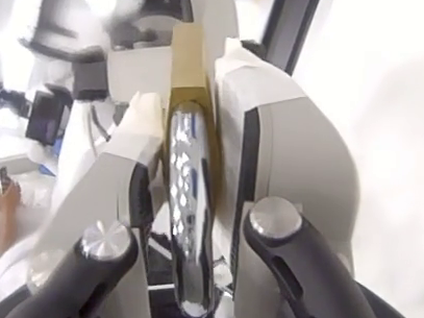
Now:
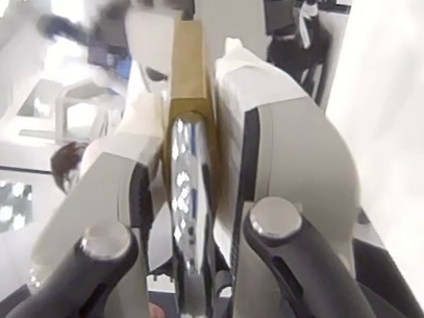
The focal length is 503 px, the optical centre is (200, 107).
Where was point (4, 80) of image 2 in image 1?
out of view
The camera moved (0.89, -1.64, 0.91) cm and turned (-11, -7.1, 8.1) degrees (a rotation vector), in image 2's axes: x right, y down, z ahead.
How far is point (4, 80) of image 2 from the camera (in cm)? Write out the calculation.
In image 1: out of view, so can't triangulate
Depth ~ 549.9 cm
